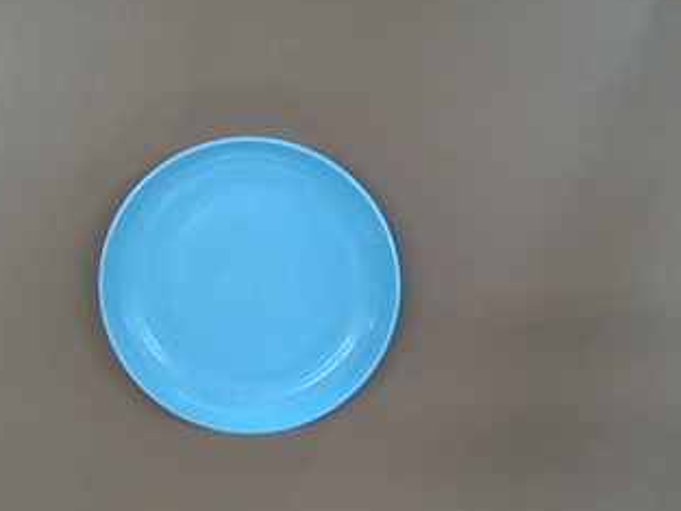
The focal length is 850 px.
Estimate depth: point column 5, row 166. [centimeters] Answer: Looks like 55.5 centimeters.
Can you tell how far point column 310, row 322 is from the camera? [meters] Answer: Looks like 0.579 meters.
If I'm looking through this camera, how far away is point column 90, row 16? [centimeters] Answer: It's 54.7 centimeters away.
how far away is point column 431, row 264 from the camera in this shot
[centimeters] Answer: About 58.4 centimeters.
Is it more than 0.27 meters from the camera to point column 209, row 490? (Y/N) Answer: Y
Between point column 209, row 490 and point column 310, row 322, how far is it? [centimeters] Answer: They're about 14.3 centimeters apart.
